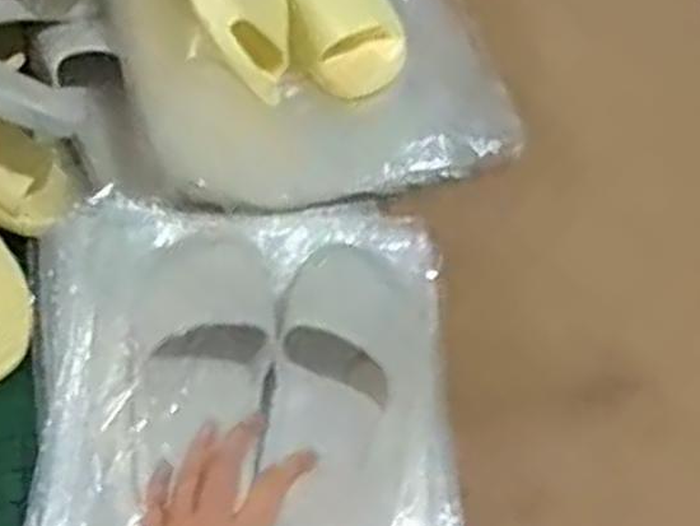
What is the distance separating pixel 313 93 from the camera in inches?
36.54

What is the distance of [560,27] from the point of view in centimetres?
110.0

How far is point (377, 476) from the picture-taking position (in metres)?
0.703

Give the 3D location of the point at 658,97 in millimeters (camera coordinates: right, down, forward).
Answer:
(316, -166, 1090)

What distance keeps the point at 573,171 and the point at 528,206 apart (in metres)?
0.059

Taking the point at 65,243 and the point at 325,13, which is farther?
the point at 325,13

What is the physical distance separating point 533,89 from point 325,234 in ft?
1.257

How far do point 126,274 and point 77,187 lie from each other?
0.434 feet

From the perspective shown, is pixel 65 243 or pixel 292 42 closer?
pixel 65 243

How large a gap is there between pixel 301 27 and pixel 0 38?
0.286 meters

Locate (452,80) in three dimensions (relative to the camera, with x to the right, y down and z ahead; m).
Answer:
(0.093, -0.170, 0.975)

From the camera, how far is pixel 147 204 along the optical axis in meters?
0.864

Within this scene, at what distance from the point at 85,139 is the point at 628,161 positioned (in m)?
0.582

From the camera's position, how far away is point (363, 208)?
0.876 m

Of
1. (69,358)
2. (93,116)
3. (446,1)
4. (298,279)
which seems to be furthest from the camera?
(446,1)

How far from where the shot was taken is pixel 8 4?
0.891m

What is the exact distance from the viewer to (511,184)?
113.8cm

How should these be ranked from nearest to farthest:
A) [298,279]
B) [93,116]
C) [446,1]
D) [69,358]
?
[69,358] → [298,279] → [93,116] → [446,1]

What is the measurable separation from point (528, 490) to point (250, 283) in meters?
0.275

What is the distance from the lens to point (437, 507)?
2.350ft

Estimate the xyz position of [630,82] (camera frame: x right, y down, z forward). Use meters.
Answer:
(0.289, -0.184, 1.096)

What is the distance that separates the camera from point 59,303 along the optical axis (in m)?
0.764
